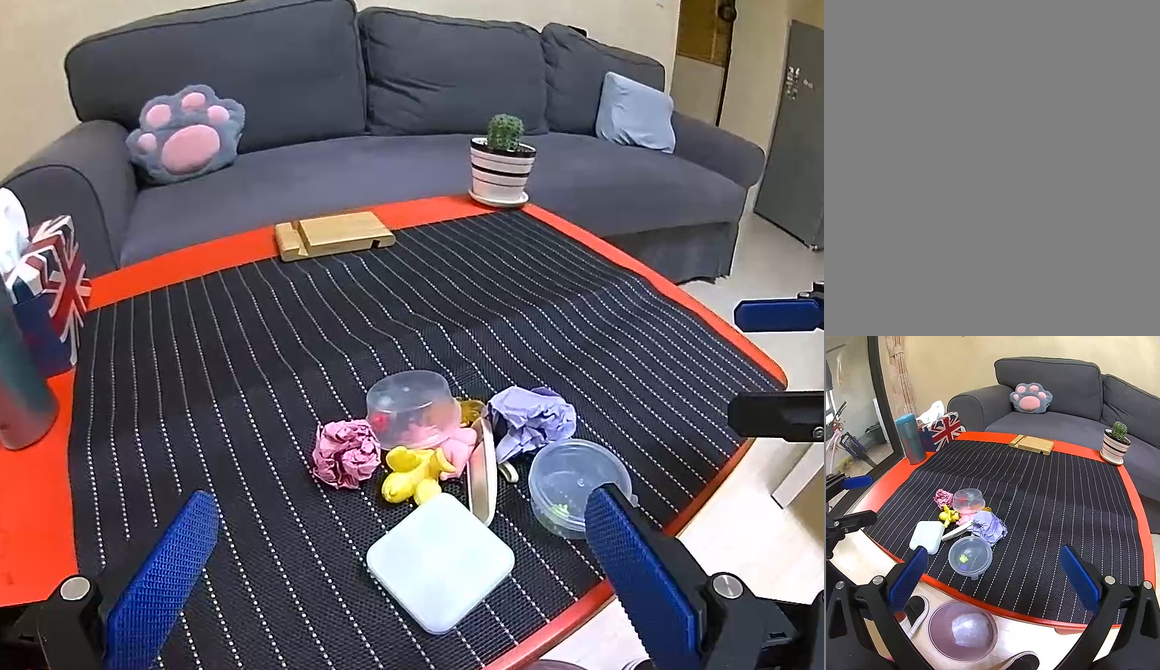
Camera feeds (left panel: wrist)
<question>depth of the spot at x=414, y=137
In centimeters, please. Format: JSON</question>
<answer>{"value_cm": 118.5}</answer>
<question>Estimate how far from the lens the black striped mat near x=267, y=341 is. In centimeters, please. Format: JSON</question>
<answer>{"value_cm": 34.9}</answer>
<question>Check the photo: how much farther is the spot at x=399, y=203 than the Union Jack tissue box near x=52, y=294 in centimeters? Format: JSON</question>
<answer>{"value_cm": 32.7}</answer>
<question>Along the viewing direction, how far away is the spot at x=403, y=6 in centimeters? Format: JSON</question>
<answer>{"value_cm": 121.2}</answer>
